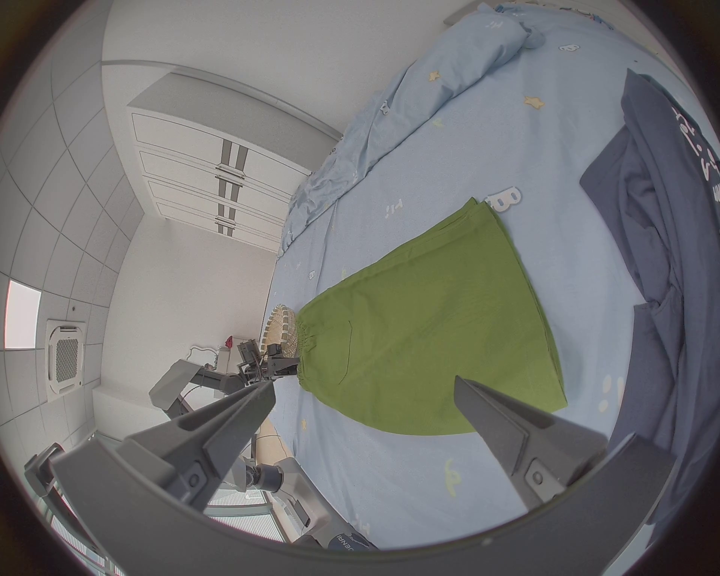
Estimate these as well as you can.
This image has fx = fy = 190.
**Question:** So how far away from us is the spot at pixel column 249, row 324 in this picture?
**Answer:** 118.9 inches

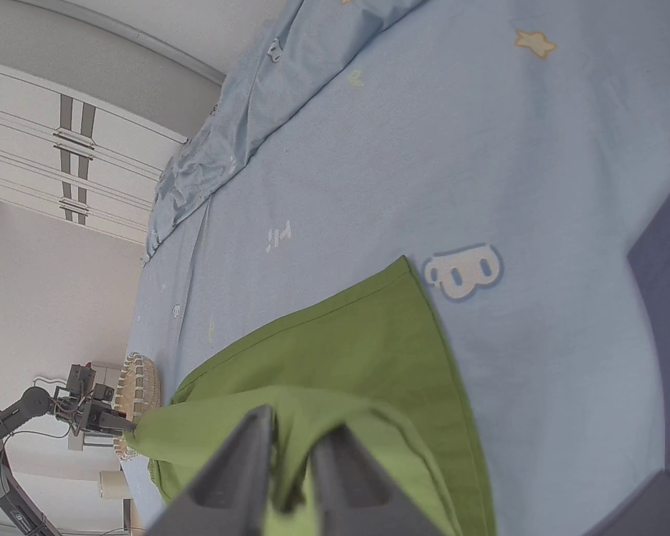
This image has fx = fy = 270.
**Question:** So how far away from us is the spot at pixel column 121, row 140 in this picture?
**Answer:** 39.1 inches

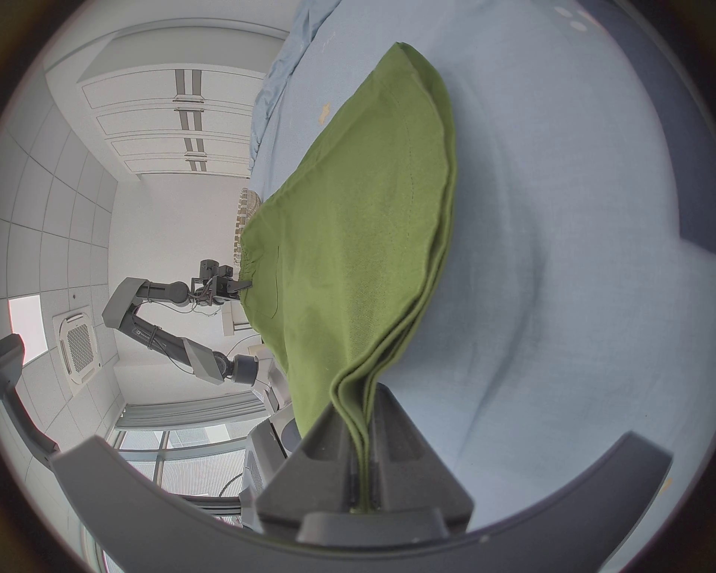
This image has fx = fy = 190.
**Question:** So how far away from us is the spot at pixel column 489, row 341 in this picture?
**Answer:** 3.1 inches

